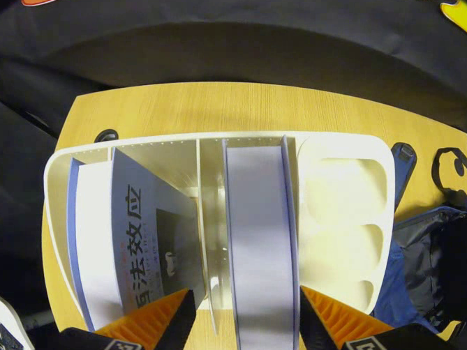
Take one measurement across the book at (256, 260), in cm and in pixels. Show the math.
True size ≈ 3.4 cm
Endpoints: (229, 262), (296, 258)
Size in pixels = √((296 − 229)² + (262 − 258)²) = 67 px
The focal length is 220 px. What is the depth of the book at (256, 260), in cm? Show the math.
Depth = focal length × true size / size in pixels = 220 × 3.4 / 67 = 11.2 cm
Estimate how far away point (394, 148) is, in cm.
37.9
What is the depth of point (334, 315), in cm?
9.6
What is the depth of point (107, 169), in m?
0.104
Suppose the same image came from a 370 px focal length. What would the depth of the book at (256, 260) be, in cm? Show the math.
Depth = focal length × true size / size in pixels = 370 × 3.4 / 67 = 18.8 cm
